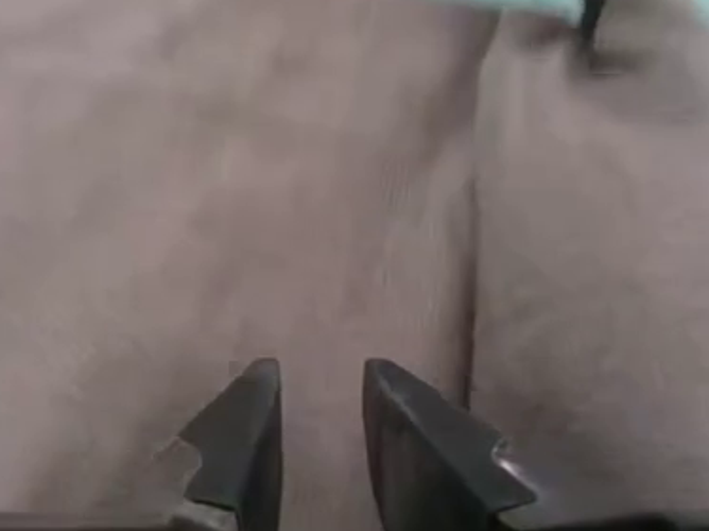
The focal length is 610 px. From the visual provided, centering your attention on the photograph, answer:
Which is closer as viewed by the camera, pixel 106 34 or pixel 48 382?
pixel 48 382

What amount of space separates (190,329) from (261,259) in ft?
0.089

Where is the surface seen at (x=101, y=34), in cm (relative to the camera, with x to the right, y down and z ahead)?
(-8.3, -7.6, 19.2)

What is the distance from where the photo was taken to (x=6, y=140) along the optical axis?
0.536ft

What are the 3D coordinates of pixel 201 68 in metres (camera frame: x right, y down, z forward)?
(-0.049, -0.063, 0.191)

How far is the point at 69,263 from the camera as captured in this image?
0.481ft

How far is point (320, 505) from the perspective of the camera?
0.126 m

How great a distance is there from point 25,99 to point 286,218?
0.088 metres

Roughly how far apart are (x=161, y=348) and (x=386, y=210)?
0.073 m

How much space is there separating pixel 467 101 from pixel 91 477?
15.1cm

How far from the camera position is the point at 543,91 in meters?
0.190

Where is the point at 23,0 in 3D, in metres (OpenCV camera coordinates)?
(-0.112, -0.090, 0.194)

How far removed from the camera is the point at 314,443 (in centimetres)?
13.4

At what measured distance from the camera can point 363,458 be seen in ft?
0.443

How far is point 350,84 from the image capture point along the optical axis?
0.198 m

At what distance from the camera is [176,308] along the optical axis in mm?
146

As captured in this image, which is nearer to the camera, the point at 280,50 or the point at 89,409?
the point at 89,409

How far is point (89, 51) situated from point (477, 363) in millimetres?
150

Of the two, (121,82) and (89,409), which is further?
(121,82)

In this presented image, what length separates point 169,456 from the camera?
67 millimetres

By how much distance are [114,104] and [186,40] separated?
0.036 metres
